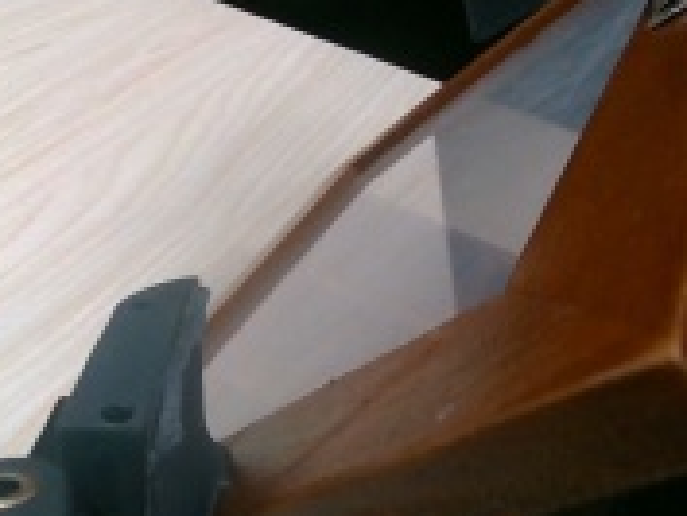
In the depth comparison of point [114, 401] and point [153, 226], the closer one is point [114, 401].
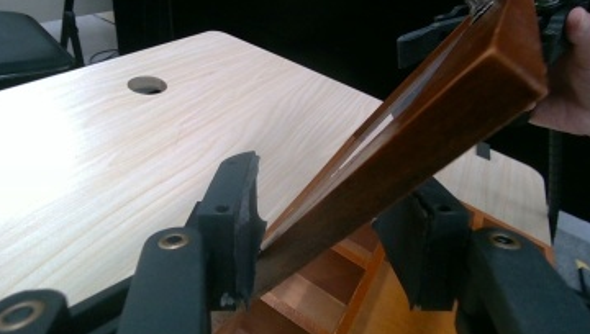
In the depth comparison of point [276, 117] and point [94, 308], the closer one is point [94, 308].
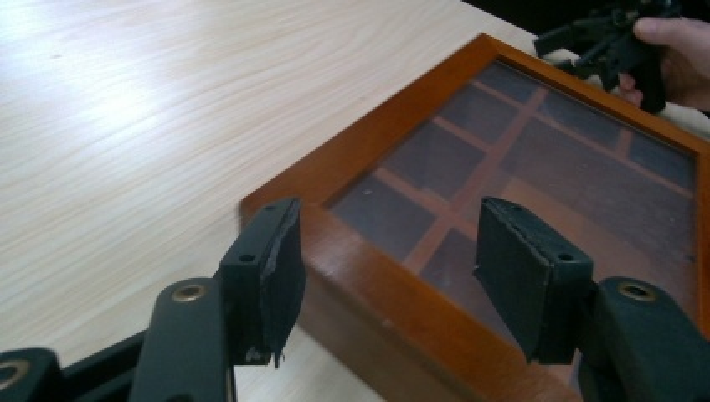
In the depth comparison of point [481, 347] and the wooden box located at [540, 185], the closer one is point [481, 347].
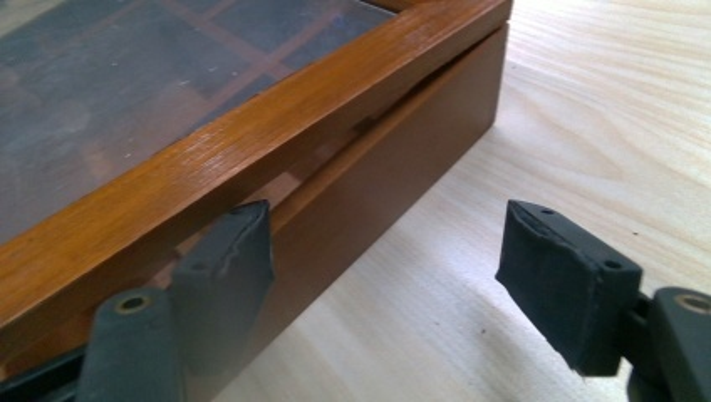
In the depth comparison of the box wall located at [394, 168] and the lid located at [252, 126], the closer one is the lid.
